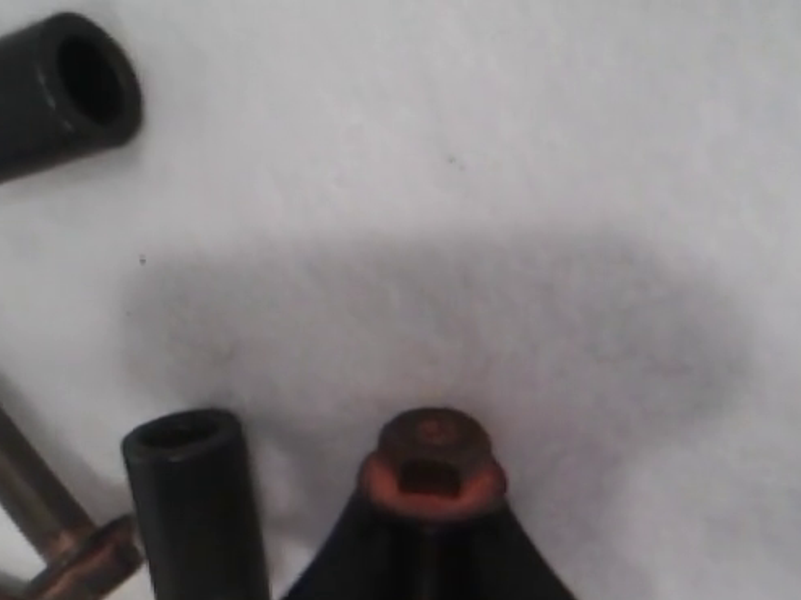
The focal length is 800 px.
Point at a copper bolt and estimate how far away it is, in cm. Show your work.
Pixel: (435, 471)
Endpoints: (364, 465), (498, 465)
Apparent size = 498 - 364 = 134 px
True size ≈ 1.8 cm
Depth = focal length × true size / apparent size = 800 × 1.8 / 134 = 10.7 cm
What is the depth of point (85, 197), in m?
0.113
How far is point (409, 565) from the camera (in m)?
0.103
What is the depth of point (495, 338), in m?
0.102
